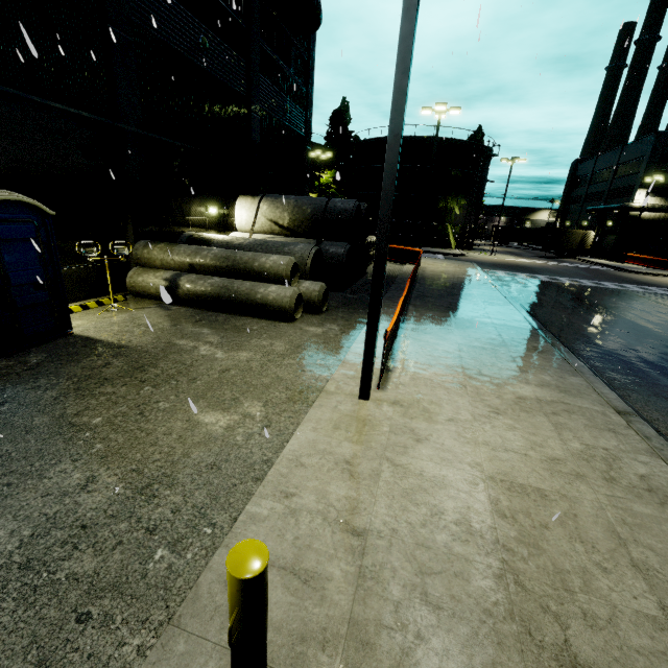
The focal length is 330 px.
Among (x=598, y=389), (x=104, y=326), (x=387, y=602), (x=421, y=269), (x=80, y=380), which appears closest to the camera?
(x=387, y=602)

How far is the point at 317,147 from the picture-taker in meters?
46.3

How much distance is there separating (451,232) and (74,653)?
44.3 metres

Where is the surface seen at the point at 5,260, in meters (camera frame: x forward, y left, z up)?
(6.30, 6.19, 1.39)

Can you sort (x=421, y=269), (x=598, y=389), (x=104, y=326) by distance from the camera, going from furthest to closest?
(x=421, y=269) > (x=104, y=326) > (x=598, y=389)

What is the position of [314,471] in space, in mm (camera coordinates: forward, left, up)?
(3986, 230, -1638)

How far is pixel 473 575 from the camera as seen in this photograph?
294cm

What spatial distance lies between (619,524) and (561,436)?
1.58 metres

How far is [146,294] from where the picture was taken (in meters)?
10.7

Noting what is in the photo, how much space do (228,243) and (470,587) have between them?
12261 millimetres

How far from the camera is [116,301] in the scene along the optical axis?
10.3 metres

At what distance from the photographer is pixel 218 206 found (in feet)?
51.1

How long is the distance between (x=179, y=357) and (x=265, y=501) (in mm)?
4472

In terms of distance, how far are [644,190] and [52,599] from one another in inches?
2320

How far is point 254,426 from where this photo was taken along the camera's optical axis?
16.3 ft

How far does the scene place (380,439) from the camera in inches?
183

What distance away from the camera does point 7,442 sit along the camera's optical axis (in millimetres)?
4270

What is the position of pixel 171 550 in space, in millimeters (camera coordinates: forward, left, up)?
(3096, 1504, -2007)

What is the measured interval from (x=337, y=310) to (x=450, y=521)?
8440 millimetres

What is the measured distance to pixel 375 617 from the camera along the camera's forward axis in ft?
8.44

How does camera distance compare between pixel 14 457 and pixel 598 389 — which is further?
pixel 598 389

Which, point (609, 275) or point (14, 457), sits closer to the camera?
point (14, 457)

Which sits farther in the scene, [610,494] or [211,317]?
[211,317]
